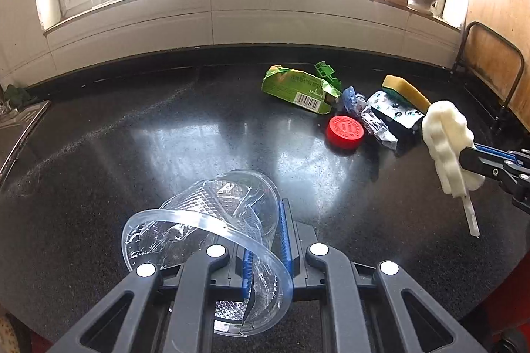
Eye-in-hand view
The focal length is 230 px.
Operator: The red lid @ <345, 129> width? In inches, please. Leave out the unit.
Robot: 2.0
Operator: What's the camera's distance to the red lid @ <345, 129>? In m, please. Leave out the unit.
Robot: 0.291
